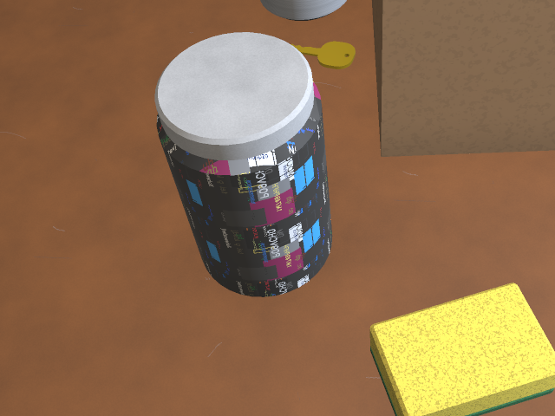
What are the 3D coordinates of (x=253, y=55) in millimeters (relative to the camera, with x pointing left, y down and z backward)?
(12, -78, -366)

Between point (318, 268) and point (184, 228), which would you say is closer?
point (318, 268)

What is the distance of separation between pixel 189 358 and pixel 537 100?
268 millimetres

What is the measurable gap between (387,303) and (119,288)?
17.0 cm

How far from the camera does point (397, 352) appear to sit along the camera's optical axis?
383 mm

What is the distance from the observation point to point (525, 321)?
1.267 feet

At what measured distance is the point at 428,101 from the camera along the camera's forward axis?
0.459 metres

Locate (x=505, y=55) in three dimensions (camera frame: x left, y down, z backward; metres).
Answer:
(-0.134, -0.090, -0.426)

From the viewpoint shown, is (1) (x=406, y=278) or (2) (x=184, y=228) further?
(2) (x=184, y=228)

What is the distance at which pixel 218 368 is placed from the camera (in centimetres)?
42.1

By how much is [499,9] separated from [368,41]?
18.5cm

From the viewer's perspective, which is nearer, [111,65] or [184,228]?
[184,228]

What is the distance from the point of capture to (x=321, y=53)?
1.867 ft

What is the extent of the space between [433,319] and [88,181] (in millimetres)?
267

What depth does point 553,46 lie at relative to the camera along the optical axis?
41.9 cm

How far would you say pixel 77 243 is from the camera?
19.17 inches

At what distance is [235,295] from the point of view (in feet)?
1.475
